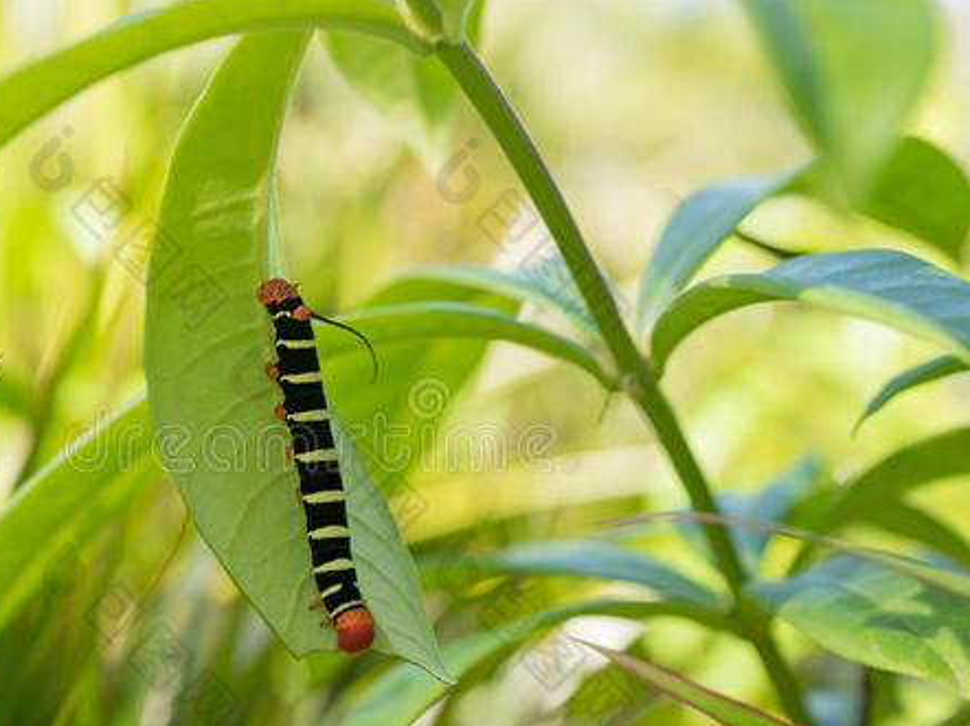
From this vantage point, how far off is the large green leaf at (238, 345) (cm)?
=> 37.2 cm or so.
Find the distance between the plant stem at (613, 341) and the camera. [cm]
=> Roughly 39.7 cm.
